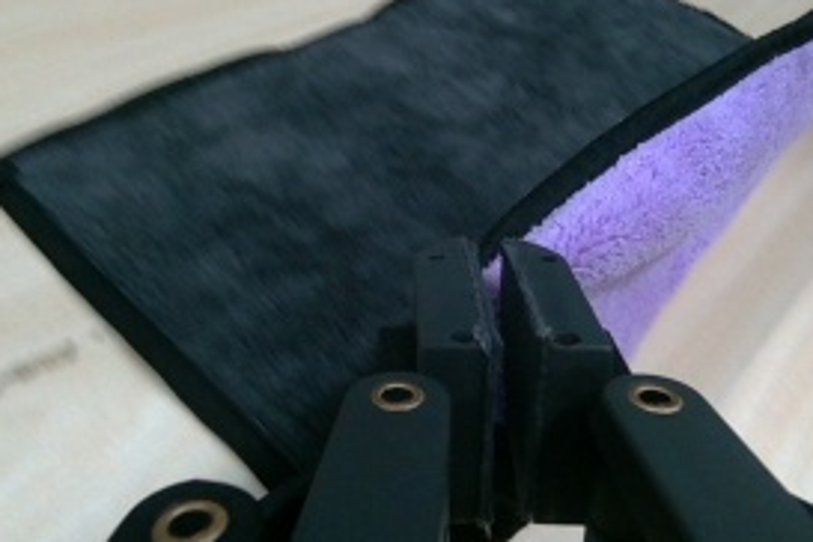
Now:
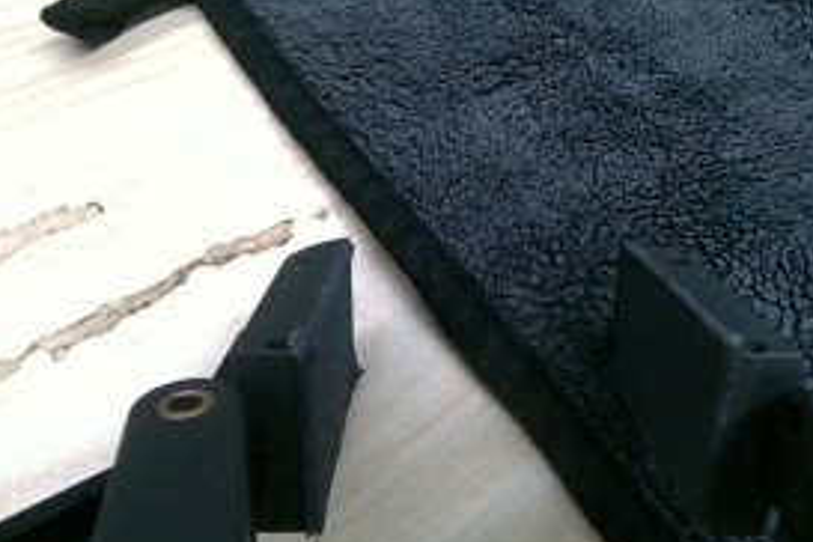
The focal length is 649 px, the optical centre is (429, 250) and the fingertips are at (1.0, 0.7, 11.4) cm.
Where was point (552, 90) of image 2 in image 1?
[251, 242]
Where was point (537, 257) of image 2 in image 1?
[242, 351]
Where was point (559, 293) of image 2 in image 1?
[256, 373]
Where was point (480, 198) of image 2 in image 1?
[204, 316]
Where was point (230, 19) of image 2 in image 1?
[21, 208]
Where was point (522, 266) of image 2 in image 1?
[232, 358]
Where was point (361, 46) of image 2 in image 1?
[120, 221]
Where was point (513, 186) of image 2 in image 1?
[225, 306]
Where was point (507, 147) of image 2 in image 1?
[221, 282]
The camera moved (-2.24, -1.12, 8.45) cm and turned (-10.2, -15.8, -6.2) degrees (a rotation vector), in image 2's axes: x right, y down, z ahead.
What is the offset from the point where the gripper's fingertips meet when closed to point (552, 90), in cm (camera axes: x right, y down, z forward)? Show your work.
Same point in image 1: (251, 242)
Lens distortion: small
With the camera's turn undone = (251, 242) rotated by (10.2, 15.8, 6.2) degrees = (441, 117)
Disparity in x = 441 - 552 = -111 px
Pixels from centre = 441 - 429 = 12 px
Depth = (focal length · move right - pixels from centre · move ahead) / disparity = (649 · (-2.24) - 12 · 8.45) / (-111) = (-1453.76 - 101.4) / (-111) = -1555.16 / (-111) = 14.0 cm
Right of the camera = (x - centre x) · depth / focal length = (552 - 429) · 14.0 / 649 = 2.7 cm
Down from the camera = (y - centre y) · depth / focal length = (90 - 250) · 14.0 / 649 = -3.5 cm
From the fingertips = (right, down, depth) - fingertips = (2.7, -3.5, 14.0) - (1.0, 0.7, 11.4) = (1.7, -4.2, 2.6) cm
Between the fingers? no
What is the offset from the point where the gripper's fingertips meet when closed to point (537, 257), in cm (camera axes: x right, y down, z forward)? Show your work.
Same point in image 1: (242, 351)
Lens distortion: small
With the camera's turn undone = (242, 351) rotated by (10.2, 15.8, 6.2) degrees = (424, 222)
Disparity in x = 424 - 537 = -113 px
Pixels from centre = 424 - 429 = -5 px
Depth = (focal length · move right - pixels from centre · move ahead) / disparity = (649 · (-2.24) - (-5) · 8.45) / (-113) = (-1453.76 - (-42.25)) / (-113) = -1411.51 / (-113) = 12.5 cm
Right of the camera = (x - centre x) · depth / focal length = (537 - 429) · 12.5 / 649 = 2.1 cm
Down from the camera = (y - centre y) · depth / focal length = (257 - 250) · 12.5 / 649 = 0.1 cm
From the fingertips = (right, down, depth) - fingertips = (2.1, 0.1, 12.5) - (1.0, 0.7, 11.4) = (1.1, -0.6, 1.1) cm
Between the fingers? maybe
